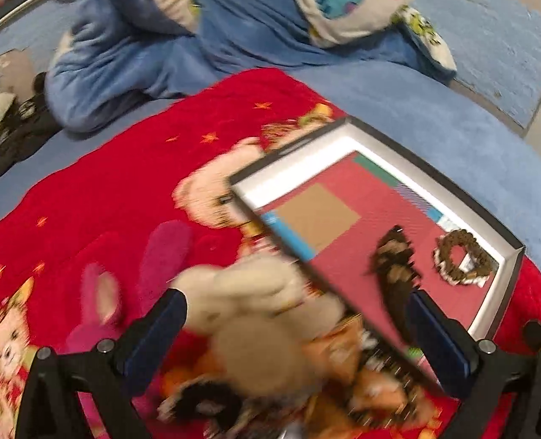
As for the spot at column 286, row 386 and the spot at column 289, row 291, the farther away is the spot at column 289, row 291.
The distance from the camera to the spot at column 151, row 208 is 12.6 inches.
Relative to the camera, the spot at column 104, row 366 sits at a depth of 2.3 inches.
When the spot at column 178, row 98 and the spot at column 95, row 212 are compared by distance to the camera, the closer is the spot at column 95, row 212.
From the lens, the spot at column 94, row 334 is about 6.5 inches away.
